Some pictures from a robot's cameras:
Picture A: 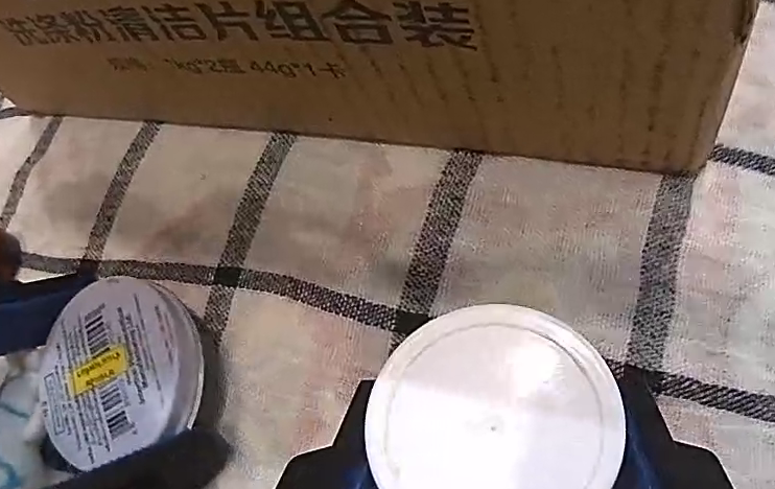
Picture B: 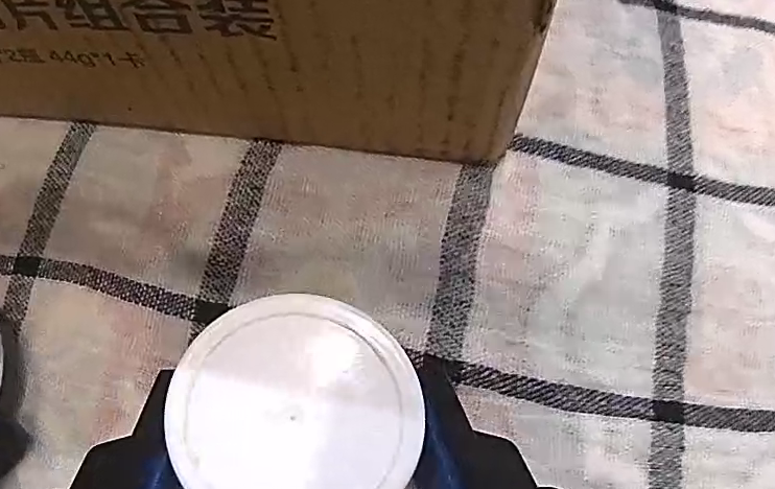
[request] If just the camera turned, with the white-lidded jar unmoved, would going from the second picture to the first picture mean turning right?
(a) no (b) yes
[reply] a
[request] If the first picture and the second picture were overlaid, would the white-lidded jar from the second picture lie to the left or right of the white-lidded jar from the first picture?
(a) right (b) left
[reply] b
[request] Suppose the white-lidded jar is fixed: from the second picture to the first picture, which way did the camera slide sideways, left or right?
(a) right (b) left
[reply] b
